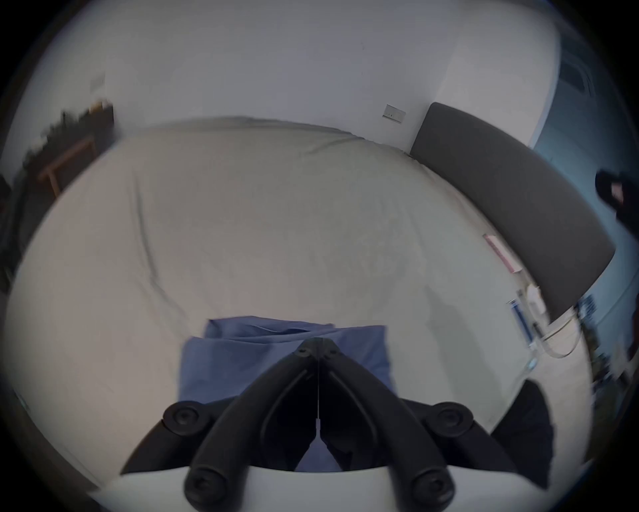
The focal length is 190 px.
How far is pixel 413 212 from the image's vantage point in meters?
0.508

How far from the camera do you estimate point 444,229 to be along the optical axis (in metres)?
0.506

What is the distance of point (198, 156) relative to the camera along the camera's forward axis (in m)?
0.454

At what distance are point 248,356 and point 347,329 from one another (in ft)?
0.406

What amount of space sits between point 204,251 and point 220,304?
0.096 metres

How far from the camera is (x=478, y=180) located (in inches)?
30.04

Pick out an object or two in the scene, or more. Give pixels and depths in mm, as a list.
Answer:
- shirt [243, 359]: 164 mm

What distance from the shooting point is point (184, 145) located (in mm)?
500

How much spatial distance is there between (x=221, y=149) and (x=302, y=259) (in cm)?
51.5

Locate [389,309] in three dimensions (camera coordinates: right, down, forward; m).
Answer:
(0.104, 0.079, 0.265)

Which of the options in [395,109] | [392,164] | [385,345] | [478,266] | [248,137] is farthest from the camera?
[395,109]

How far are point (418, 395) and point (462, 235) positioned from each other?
0.559 m

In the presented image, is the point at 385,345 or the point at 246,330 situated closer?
the point at 246,330

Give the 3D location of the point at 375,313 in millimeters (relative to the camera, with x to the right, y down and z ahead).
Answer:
(80, 81, 256)

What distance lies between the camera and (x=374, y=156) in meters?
0.844

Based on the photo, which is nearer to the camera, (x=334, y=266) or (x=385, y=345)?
(x=385, y=345)

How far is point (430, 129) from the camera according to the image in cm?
102.3

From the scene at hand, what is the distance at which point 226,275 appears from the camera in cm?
23.8
